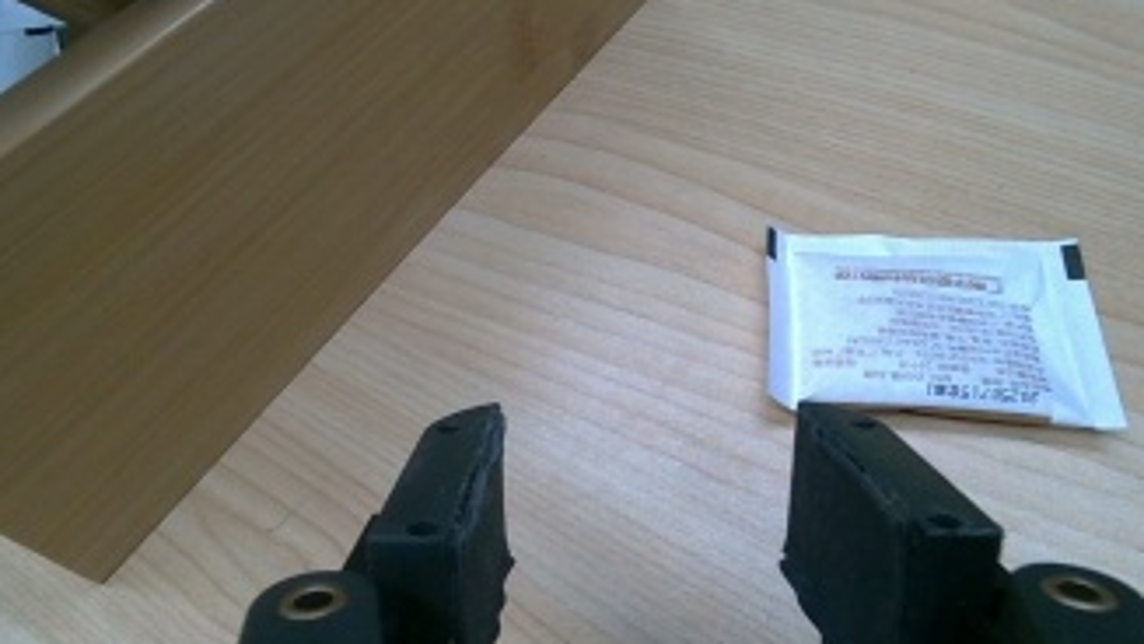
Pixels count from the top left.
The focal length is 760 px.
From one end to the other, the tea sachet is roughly 6.8 cm.
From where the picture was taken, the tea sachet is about 15.8 cm away.
